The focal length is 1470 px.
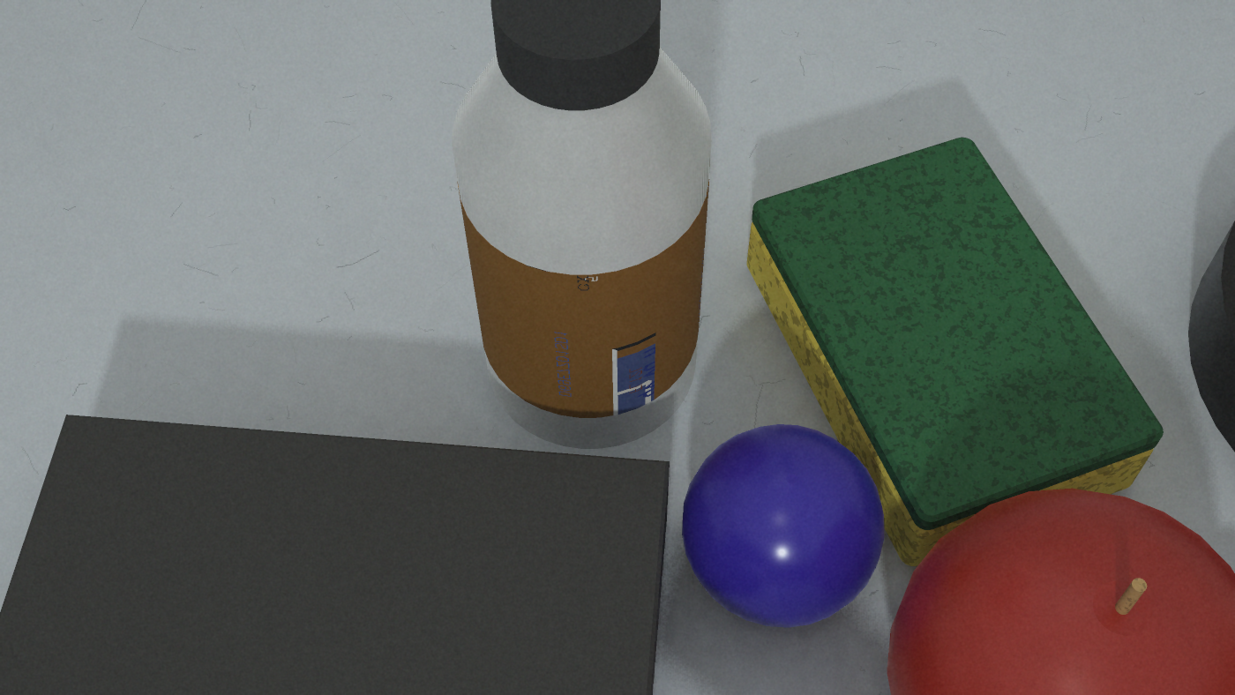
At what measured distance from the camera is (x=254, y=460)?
1.027 feet

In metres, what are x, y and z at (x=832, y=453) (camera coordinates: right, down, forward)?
(0.044, 0.022, 0.302)

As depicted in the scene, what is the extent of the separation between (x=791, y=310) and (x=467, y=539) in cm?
9.8

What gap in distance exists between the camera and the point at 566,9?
0.26m

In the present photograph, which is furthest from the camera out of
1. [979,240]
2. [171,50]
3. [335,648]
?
[171,50]

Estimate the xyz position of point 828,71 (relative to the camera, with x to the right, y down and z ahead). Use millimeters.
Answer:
(59, -77, 410)

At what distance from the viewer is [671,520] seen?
33.8 centimetres

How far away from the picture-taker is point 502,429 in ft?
1.15

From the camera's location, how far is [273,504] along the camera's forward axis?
0.31 metres

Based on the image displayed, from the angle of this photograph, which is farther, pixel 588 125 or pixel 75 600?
pixel 75 600

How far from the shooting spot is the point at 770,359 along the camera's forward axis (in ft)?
1.18

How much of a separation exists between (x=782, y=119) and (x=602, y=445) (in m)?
0.11

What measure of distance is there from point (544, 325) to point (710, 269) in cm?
8.2

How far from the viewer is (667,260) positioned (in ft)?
0.96

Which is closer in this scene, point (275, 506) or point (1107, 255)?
point (275, 506)

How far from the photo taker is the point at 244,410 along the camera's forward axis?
354mm

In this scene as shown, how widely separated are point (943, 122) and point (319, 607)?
8.44 inches

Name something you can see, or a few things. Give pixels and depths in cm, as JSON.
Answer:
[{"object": "ball", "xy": [782, 526], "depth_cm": 29.2}, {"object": "sponge", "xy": [944, 341], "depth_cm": 33.2}]
